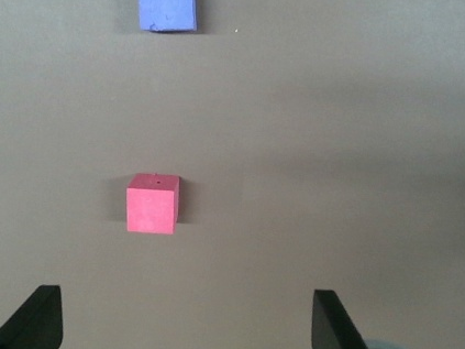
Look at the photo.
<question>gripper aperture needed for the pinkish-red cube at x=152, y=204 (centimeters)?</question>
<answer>Something like 6.5 centimeters.</answer>
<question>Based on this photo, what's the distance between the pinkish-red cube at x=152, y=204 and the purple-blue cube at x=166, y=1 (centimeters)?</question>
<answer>About 24.2 centimeters, straight-line.</answer>
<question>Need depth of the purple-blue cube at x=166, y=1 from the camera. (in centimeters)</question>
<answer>47.6 centimeters or so.</answer>
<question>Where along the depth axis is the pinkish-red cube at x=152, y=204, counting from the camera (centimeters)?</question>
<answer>Close to 53.6 centimeters.</answer>
